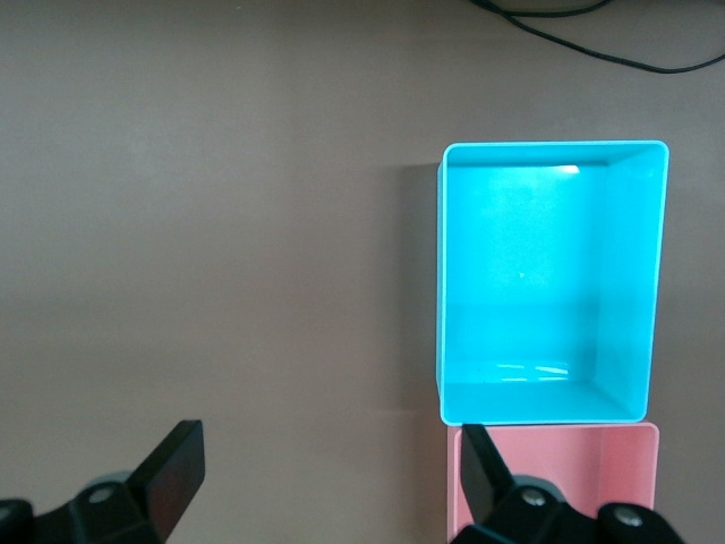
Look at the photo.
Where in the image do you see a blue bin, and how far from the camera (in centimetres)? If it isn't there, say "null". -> [532, 283], 58.4 cm
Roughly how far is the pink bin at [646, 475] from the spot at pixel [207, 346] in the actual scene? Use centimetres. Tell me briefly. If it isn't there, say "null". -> ~58.1 cm
